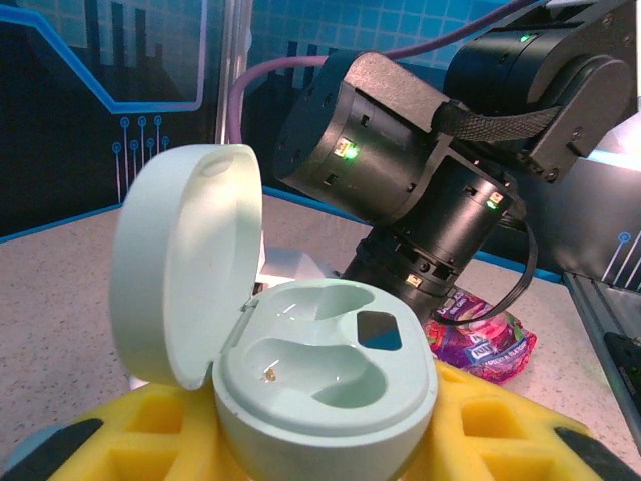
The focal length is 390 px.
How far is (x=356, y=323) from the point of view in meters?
0.077

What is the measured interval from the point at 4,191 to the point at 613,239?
929mm

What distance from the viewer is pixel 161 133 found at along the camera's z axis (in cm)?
71.7

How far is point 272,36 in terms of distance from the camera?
78.1 centimetres

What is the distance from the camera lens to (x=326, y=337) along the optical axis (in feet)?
0.236

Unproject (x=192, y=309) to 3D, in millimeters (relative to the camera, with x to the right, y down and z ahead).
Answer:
(-24, 13, 73)

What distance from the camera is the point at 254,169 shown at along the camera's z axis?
0.093 metres

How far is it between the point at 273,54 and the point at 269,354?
82.8 centimetres

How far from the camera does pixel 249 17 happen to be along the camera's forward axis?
77.9 cm

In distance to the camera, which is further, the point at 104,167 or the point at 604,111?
the point at 104,167

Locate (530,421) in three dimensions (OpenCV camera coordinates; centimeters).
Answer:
(3.4, 3.0, 6.3)

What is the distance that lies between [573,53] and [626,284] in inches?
26.63

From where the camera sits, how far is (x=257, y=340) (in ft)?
0.235

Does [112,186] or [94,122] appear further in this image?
[112,186]

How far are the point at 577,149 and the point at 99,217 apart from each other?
0.604m

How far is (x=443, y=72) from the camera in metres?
0.687

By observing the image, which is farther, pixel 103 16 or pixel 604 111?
pixel 103 16

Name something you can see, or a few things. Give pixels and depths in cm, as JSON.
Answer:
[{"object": "open charging case", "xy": [326, 385], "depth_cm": 6.7}]
